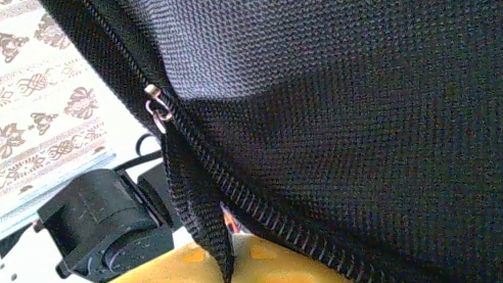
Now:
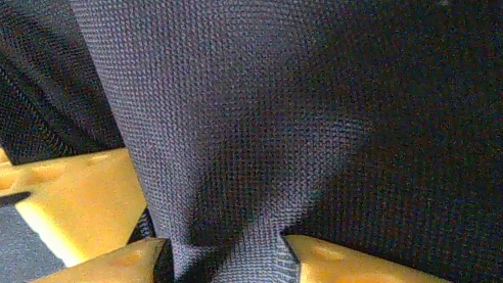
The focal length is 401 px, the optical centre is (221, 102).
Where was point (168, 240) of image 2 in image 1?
on the gripper
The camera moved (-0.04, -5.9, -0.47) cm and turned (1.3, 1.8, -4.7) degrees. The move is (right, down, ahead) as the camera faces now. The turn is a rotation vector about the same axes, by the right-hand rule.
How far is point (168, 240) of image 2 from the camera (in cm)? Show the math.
Match in image 1: it moves with the camera, so can't triangulate
Depth ≈ 8.8 cm
